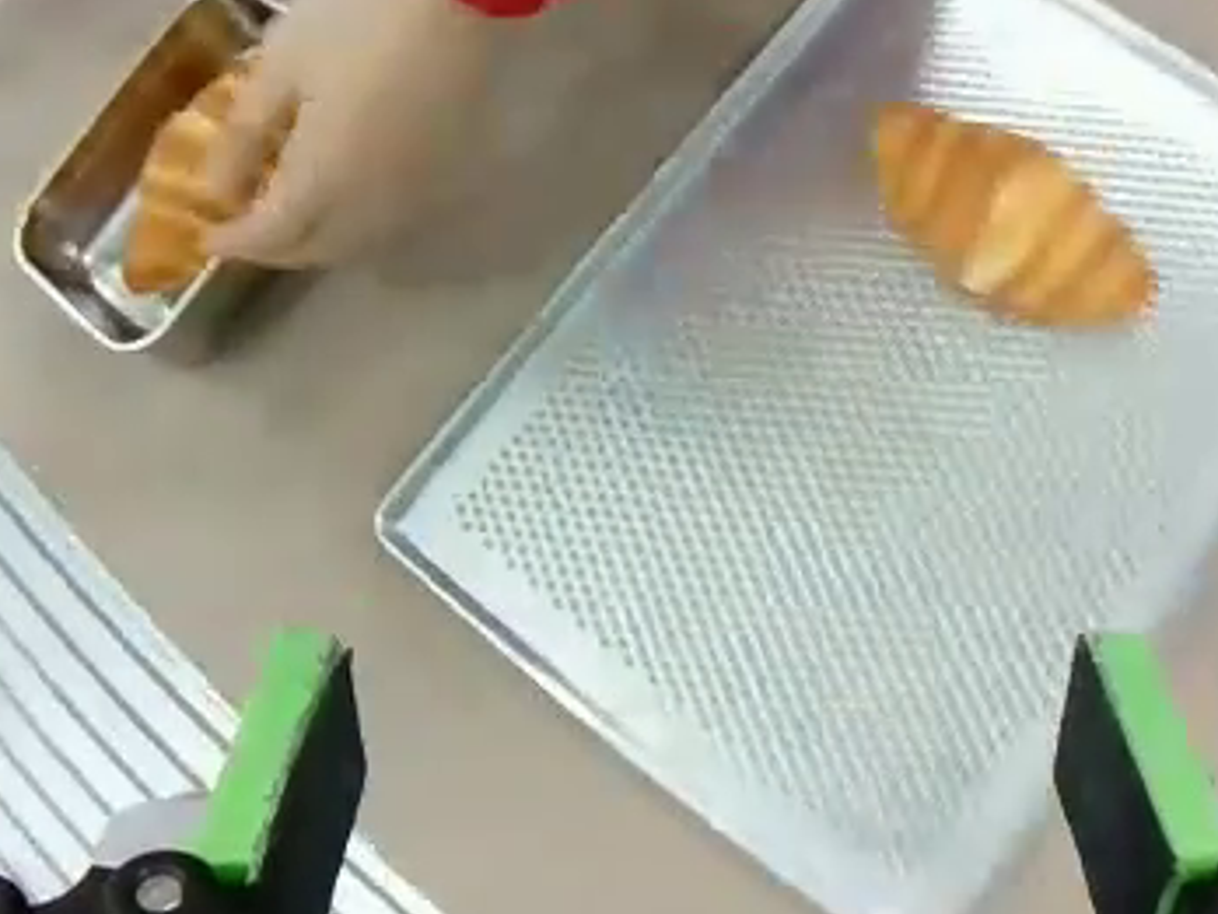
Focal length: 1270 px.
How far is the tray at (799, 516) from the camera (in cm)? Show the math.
Actual span ≈ 30.4 cm
Edges: (646, 193), (1174, 603)
Apparent span = √((1174 - 646)² + (603 - 193)²) = 668 px
Distance from the camera = focal length × actual span / apparent span = 1270 × 30.4 / 668 = 57.8 cm
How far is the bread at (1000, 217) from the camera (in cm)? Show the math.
Actual span ≈ 14.2 cm
Edges: (873, 141), (1146, 305)
Apparent span = √((1146 - 873)² + (305 - 141)²) = 318 px
Distance from the camera = focal length × actual span / apparent span = 1270 × 14.2 / 318 = 56.7 cm
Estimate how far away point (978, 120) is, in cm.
59.0
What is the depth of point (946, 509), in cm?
53.3
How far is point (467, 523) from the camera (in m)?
0.560
